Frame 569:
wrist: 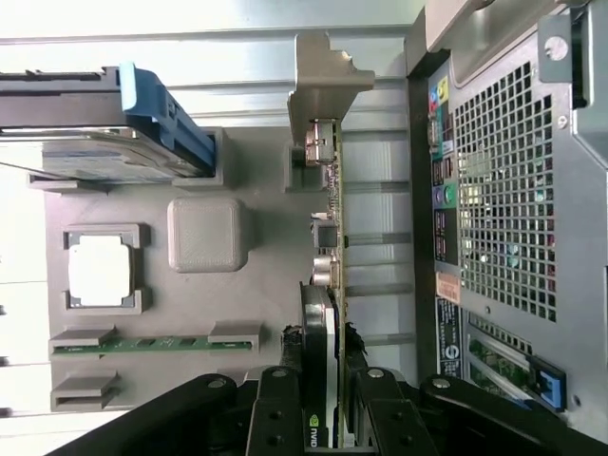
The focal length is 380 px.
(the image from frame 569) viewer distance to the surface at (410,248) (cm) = 29.5
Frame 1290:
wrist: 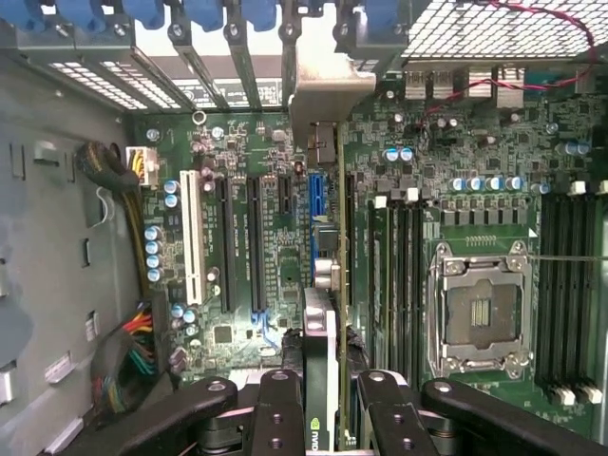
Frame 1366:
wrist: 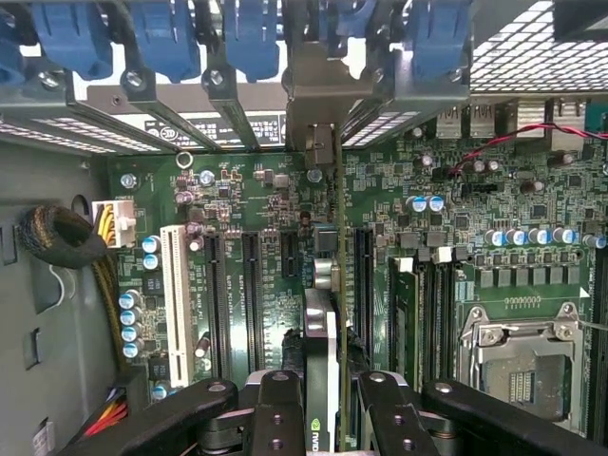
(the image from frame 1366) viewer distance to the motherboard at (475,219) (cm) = 21.1
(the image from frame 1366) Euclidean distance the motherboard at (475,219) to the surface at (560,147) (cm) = 5.3
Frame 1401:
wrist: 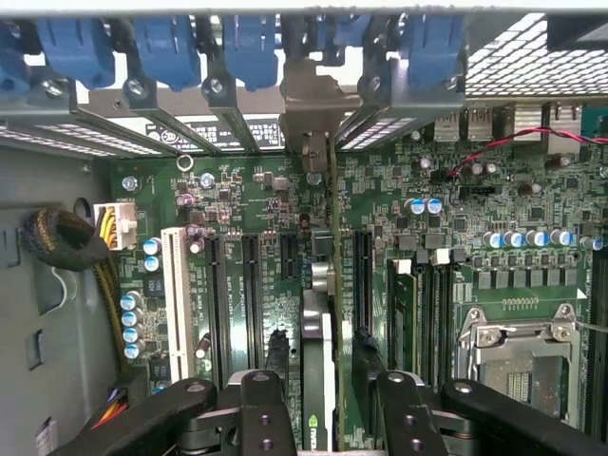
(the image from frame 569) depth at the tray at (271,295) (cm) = 28.8
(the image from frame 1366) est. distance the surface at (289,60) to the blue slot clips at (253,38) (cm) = 1.5
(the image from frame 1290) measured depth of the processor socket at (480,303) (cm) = 26.3
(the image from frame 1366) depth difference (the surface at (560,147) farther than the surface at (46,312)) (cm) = 2.5
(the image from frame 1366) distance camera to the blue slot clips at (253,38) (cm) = 8.0
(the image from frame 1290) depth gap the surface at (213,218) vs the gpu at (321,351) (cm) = 11.9
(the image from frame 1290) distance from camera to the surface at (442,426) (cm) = 9.5
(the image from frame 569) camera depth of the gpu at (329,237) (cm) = 14.4
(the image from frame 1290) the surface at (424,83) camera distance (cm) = 23.4
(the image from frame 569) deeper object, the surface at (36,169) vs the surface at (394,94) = surface at (394,94)
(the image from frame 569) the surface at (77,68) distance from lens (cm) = 28.5
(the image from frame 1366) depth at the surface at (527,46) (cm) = 11.6
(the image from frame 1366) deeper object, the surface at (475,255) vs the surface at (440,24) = surface at (475,255)
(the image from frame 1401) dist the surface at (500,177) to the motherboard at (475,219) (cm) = 2.7
